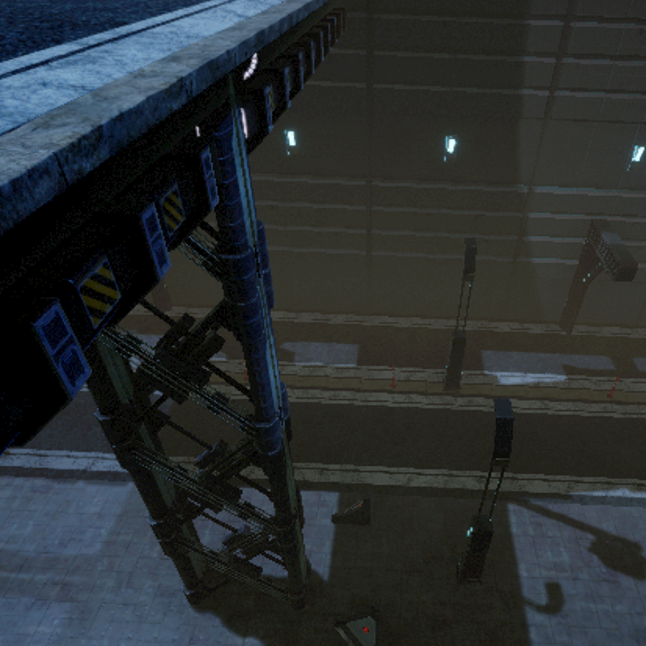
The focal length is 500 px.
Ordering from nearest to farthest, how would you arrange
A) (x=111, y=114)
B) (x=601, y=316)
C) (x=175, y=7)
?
(x=111, y=114)
(x=175, y=7)
(x=601, y=316)

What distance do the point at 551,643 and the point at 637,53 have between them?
1739cm

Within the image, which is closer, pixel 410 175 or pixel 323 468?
pixel 323 468

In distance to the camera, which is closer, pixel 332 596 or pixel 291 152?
pixel 332 596

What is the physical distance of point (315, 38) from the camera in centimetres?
1144

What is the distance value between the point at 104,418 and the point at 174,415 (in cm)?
979

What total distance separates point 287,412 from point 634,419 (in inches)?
550

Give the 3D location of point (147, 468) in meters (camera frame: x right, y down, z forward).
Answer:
(-3.12, 2.70, 9.30)

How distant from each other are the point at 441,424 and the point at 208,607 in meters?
9.13

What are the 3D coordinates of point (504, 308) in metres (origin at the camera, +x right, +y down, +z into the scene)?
(8.14, -0.55, 21.67)

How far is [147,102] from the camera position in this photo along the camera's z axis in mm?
2493

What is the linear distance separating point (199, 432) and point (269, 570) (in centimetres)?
585

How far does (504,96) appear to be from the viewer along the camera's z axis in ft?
55.5

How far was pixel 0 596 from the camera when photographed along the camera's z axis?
42.7 feet

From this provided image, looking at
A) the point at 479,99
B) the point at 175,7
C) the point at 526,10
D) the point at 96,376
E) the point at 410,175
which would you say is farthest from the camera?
the point at 410,175

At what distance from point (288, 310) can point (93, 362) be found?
604 inches

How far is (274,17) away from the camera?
16.3 feet

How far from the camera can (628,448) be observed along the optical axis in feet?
50.5

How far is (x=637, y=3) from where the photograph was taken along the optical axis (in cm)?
1498

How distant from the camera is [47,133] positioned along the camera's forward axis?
2.03 meters

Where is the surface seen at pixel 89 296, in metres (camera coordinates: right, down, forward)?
(-1.45, -0.14, 3.44)

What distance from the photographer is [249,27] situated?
14.5ft

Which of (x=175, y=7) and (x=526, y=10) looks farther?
(x=526, y=10)
